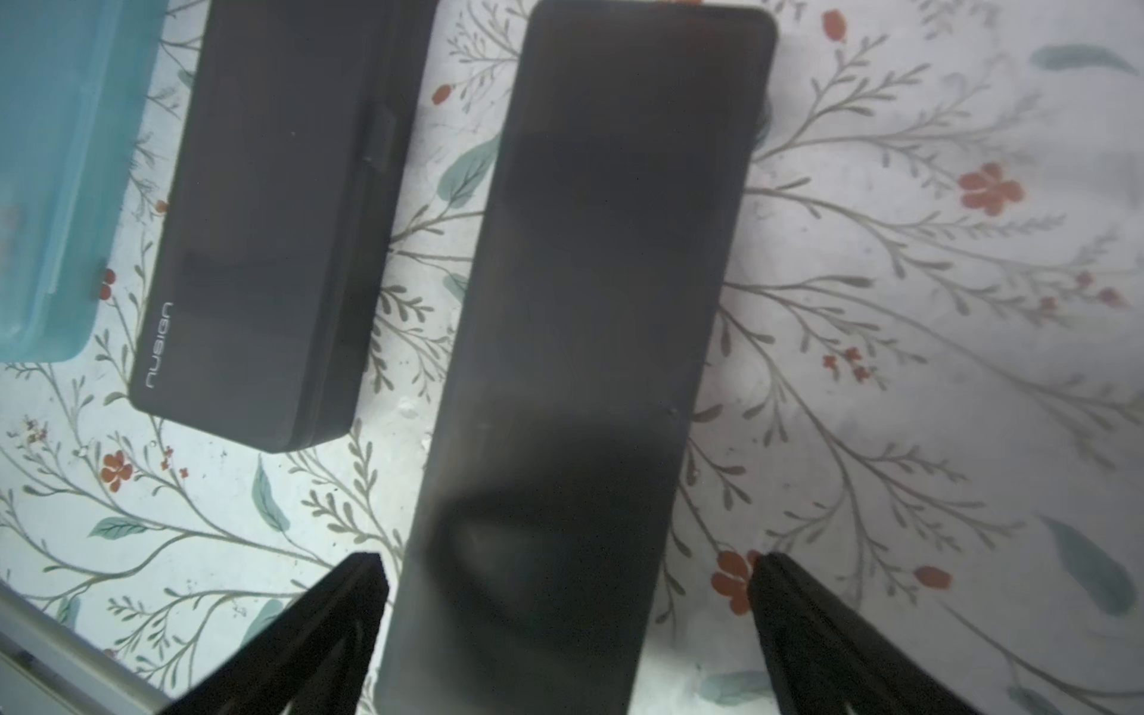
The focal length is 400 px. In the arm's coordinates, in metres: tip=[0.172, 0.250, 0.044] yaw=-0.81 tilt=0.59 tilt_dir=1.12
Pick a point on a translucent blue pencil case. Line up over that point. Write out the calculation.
Translucent blue pencil case: at (97, 38)
Where the gripper would land: (576, 565)
Gap right in the image ~ -0.211 m
Gap up in the image ~ 0.179 m
Image right, in the arm's axes = (cos(yaw), sin(yaw)) = (cos(-0.81), sin(-0.81)) = (0.689, -0.724)
Image up, in the arm's axes = (-sin(yaw), cos(yaw)) = (0.724, 0.689)
Move = gap right * image right + gap up * image up = -0.211 * (0.689, -0.724) + 0.179 * (0.724, 0.689) = (-0.016, 0.276) m
New position = tip + move = (0.172, 0.250) + (-0.016, 0.276) = (0.156, 0.526) m
Length of the move = sqrt((-0.016)**2 + 0.276**2) = 0.276 m
Lined up already (within 0.02 m)? 0.276 >= 0.02, so no
